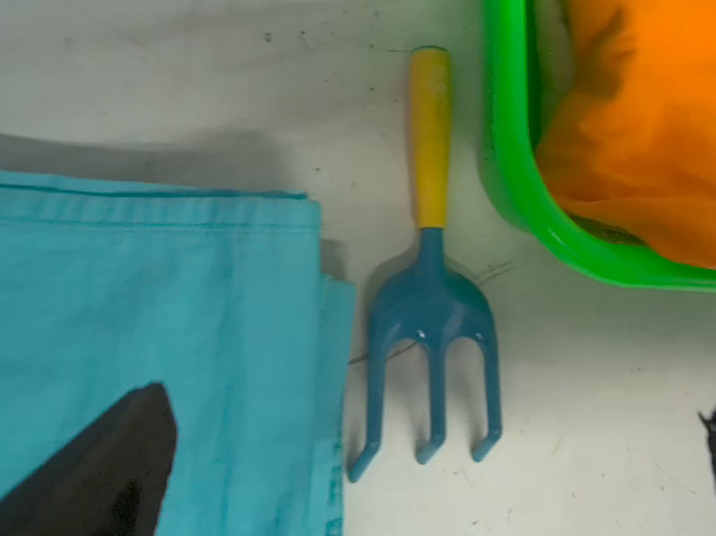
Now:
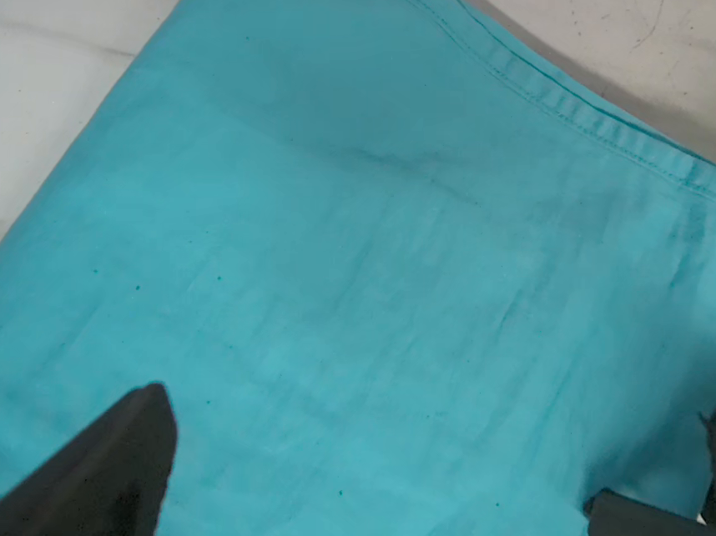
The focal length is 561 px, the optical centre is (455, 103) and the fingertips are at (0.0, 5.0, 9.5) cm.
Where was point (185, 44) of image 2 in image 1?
out of view
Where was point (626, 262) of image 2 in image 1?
[173, 330]
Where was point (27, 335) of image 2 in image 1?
out of view
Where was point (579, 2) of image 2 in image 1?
[92, 83]
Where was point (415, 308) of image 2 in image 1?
out of view
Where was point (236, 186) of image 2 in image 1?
out of view
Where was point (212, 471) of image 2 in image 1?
out of view
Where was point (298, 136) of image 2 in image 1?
out of view
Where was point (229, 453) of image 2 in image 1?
out of view
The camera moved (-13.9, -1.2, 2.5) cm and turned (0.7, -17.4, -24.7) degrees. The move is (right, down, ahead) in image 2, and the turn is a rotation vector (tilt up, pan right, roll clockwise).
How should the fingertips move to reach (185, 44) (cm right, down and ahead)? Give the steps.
In image 1: out of view, so can't triangulate
Depth ≈ 22.8 cm
Right of the camera = (x − centre x) × depth / focal length = (185 − 455) × 22.8 / 561 = -11.0 cm
Down from the camera = (y − centre y) × depth / focal length = (44 − 103) × 22.8 / 561 = -2.4 cm
Offset = (right, down, depth) − fingertips = (-11.0, -2.4, 22.8) − (0.0, 5.0, 9.5) = (-11.0, -7.4, 13.3) cm
Between the fingers? no
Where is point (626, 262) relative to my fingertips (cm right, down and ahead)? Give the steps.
In image 1: (173, 330)
Lens distortion: small
With the camera's turn undone = (173, 330) rotated by (-0.7, 17.4, 24.7) degrees = (298, 222)
Shift in x = 298 − 626 = -328 px
Pixels from centre = 298 − 455 = -157 px
Depth = (focal length × move right − pixels from centre × move ahead) / shift = (561 × (-13.9) − (-157) × 2.5) / (-328) = (-7797.9 − (-392.5)) / (-328) = -7405.4 / (-328) = 22.6 cm
Right of the camera ≈ 6.9 cm
Down from the camera ≈ 6.0 cm
Offset = (right, down, depth) − fingertips = (6.9, 6.0, 22.6) − (0.0, 5.0, 9.5) = (6.9, 1.0, 13.1) cm
Between the fingers? no
